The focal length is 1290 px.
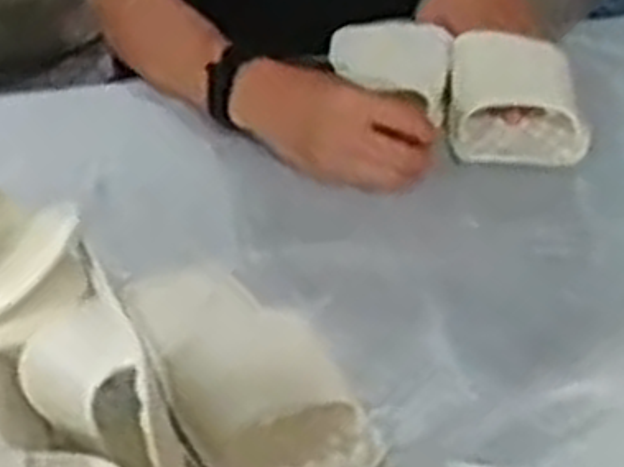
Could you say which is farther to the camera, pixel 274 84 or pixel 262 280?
pixel 274 84

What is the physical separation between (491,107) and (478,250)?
8.51 inches

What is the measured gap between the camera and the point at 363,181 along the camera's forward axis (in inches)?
39.15

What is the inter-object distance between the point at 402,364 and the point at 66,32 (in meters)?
1.999

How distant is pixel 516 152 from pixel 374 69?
0.520 feet

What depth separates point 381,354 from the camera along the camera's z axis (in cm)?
78.9

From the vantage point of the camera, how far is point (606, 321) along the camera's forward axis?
81.5 centimetres

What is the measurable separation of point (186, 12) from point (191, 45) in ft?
0.098

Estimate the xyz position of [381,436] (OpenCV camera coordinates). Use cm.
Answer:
(3.9, 11.4, 73.3)

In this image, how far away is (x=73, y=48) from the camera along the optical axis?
269.2 cm

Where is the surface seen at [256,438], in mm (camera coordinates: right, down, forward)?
(-31, 113, 721)

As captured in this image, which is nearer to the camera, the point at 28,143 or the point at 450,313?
the point at 450,313

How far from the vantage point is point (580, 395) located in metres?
0.759

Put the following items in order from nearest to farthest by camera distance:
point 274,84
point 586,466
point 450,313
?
1. point 586,466
2. point 450,313
3. point 274,84

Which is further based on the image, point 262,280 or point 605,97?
point 605,97

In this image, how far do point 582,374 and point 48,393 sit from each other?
31.3 cm

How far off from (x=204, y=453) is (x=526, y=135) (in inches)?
17.58

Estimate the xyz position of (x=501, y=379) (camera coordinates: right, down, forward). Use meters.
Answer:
(0.113, 0.087, 0.772)

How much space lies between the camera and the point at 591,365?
2.560ft

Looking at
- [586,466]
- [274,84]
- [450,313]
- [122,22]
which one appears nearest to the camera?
[586,466]

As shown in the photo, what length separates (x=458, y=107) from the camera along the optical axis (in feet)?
3.504

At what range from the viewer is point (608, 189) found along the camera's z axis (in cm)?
92.8

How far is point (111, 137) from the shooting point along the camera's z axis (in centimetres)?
102.5
